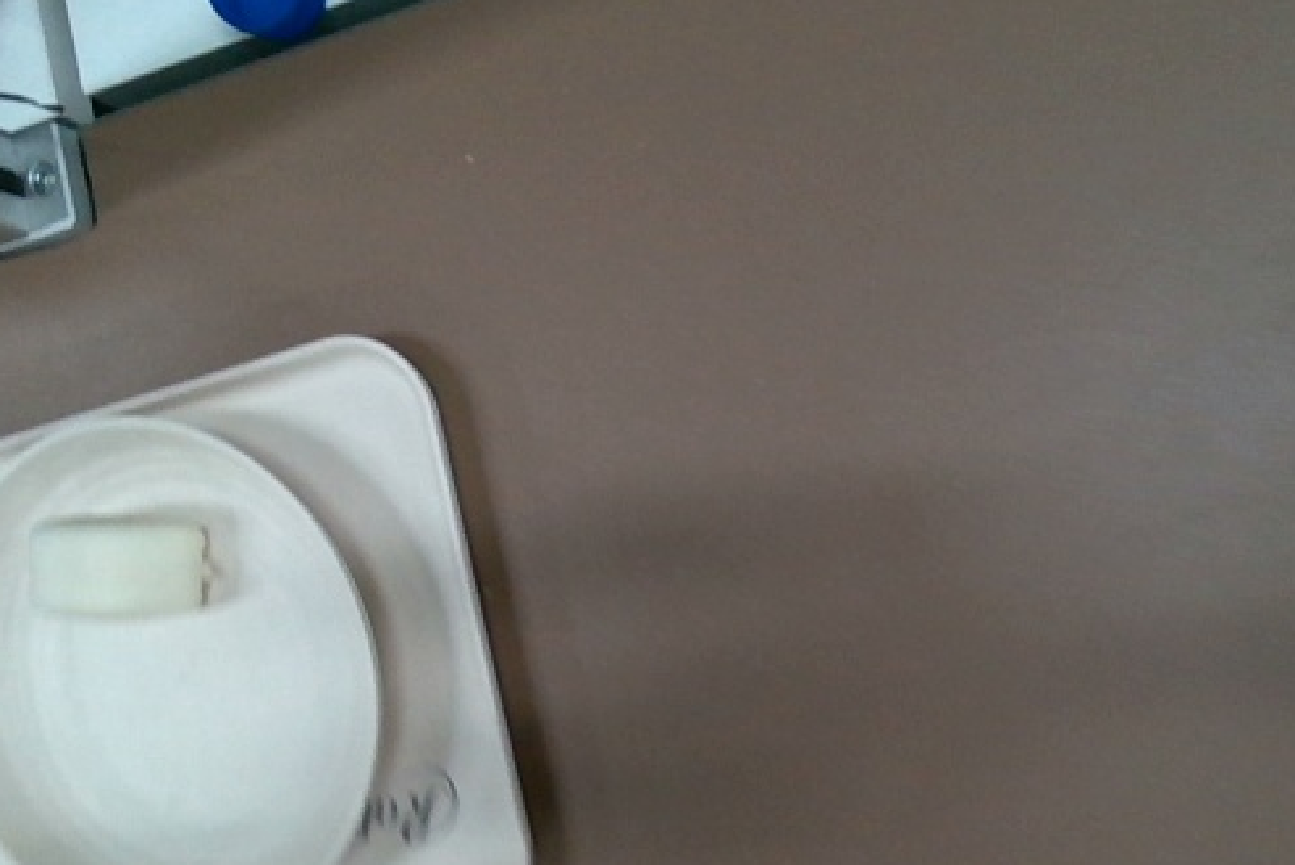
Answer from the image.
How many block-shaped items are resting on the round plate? Just one
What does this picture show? A brown surface with a pale tray at the lower left, holding a round plate with a small pale block-shaped item on it, and some metal equipment at the upper left.
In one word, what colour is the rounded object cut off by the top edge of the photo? Blue
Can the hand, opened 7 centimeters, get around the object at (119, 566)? yes
